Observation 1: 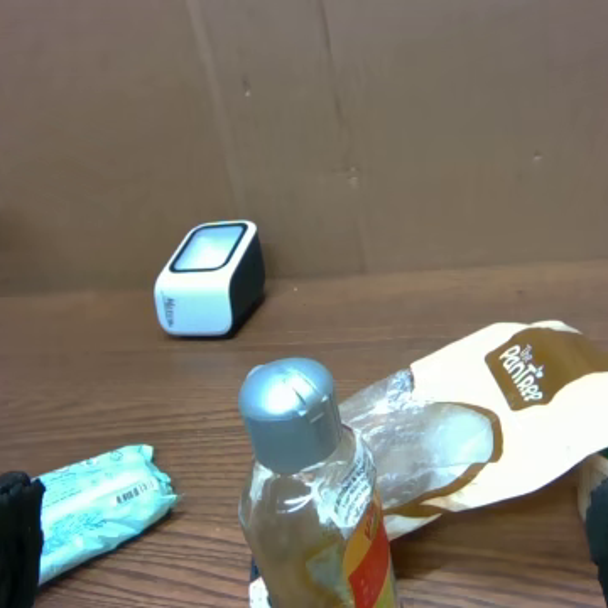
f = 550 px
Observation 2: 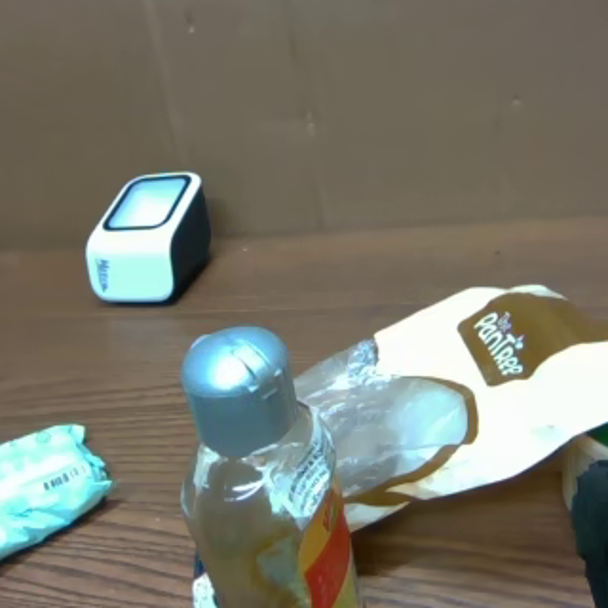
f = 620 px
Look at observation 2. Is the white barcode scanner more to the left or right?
left
